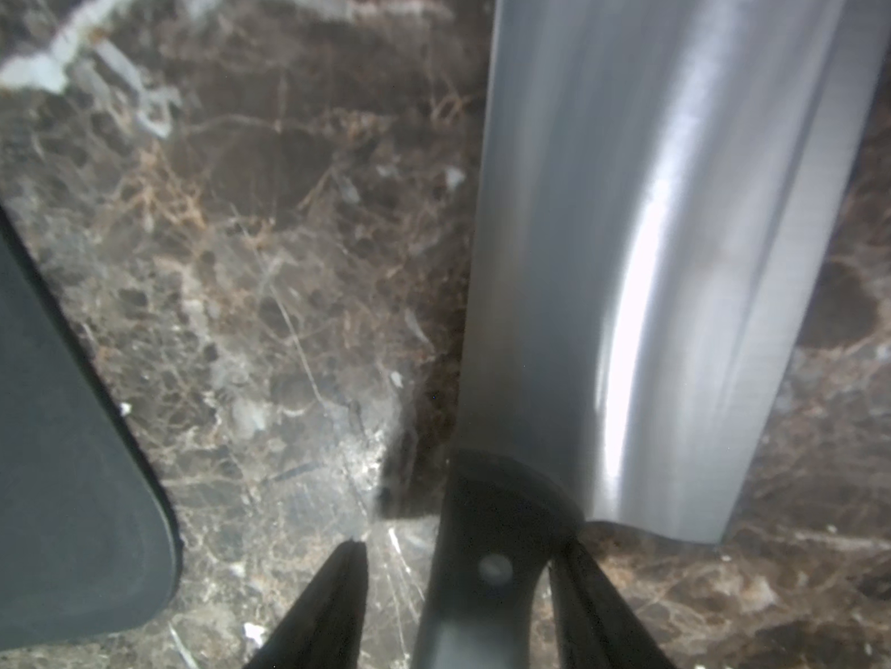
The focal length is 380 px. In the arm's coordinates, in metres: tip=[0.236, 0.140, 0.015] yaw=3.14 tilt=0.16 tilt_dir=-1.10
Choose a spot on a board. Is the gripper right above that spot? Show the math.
Board: pixel (2, 403)
Spot straight below the gripper: (455, 555)
Gap right in the image: about -0.122 m
Gap up in the image: about 0.029 m
Image right, in the arm's axes = (cos(yaw), sin(yaw)) = (cos(3.14), sin(3.14)) = (-1.000, 0.002)
Image up, in the arm's axes = (-sin(yaw), cos(yaw)) = (-0.002, -1.000)
Move = gap right * image right + gap up * image up = -0.122 * (-1.000, 0.002) + 0.029 * (-0.002, -1.000) = (0.122, -0.029) m
New position = tip + move = (0.236, 0.140) + (0.122, -0.029) = (0.358, 0.111) m
Distance to move = sqrt(0.122^2 + (-0.029)^2) = 0.125 m
Lined up (within 0.02 m)? 0.125 >= 0.02, so no
